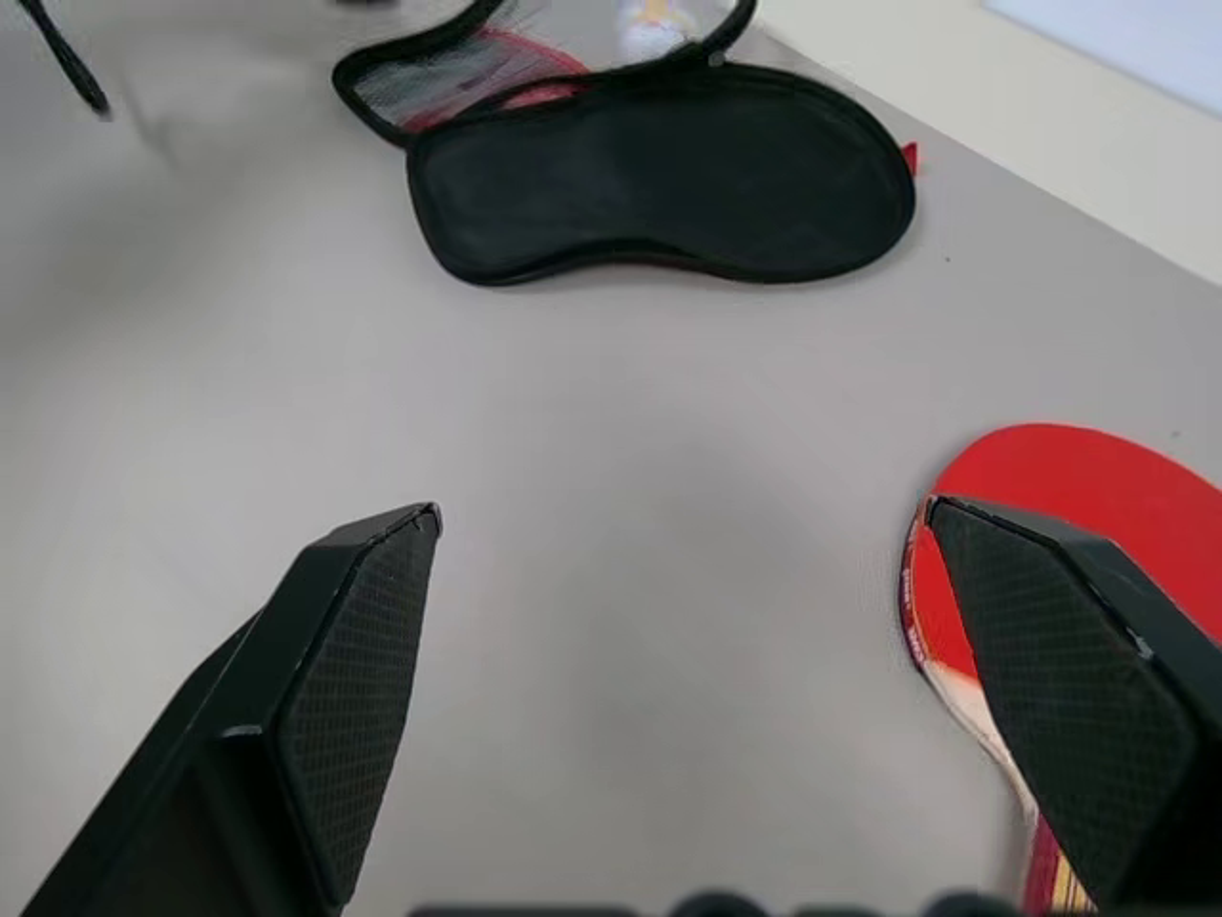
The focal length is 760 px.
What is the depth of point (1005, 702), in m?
0.086
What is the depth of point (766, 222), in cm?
33.5
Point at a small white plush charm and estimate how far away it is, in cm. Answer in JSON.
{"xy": [655, 29], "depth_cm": 43.0}
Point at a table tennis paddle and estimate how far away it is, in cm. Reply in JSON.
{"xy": [1114, 488], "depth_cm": 26.3}
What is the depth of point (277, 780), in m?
0.060
